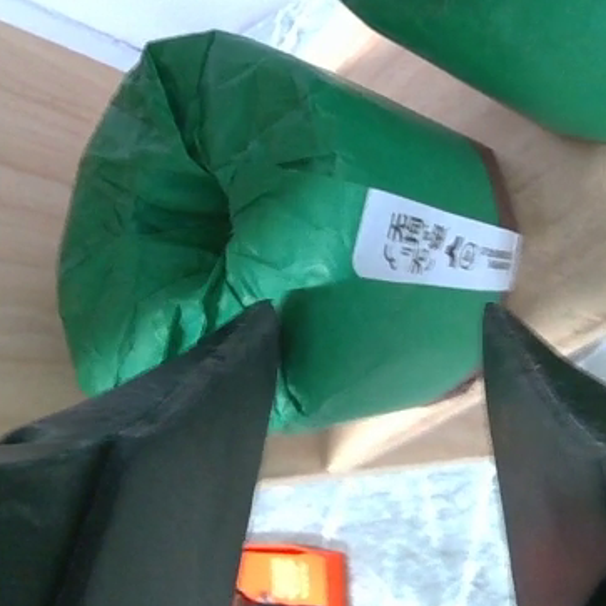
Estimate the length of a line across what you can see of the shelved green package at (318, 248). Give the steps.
Actual size ≈ 12.9 cm
Opposite edges: (74, 194), (501, 289)
Size in the image = √((501 - 74)² + (289 - 194)²) = 437 px
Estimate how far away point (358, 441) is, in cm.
26.7
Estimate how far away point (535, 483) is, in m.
0.093
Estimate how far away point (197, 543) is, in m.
0.095
